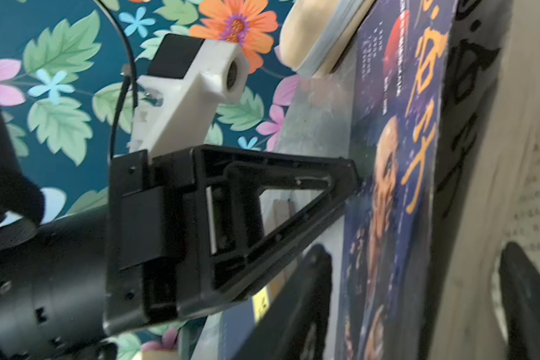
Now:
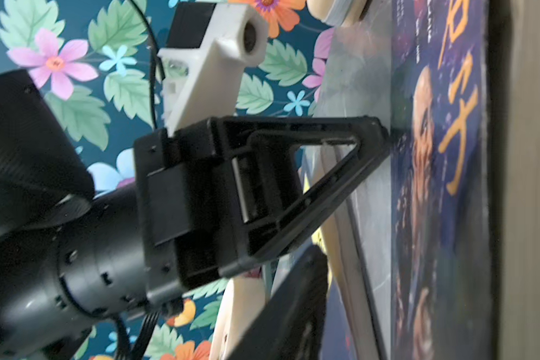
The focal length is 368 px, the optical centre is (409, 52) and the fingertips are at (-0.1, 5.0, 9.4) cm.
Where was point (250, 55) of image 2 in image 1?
[229, 92]
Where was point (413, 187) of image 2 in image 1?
[372, 226]
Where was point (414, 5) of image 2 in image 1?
[383, 64]
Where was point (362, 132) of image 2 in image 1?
[337, 172]
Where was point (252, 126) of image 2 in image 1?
[229, 157]
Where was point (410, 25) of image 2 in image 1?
[376, 81]
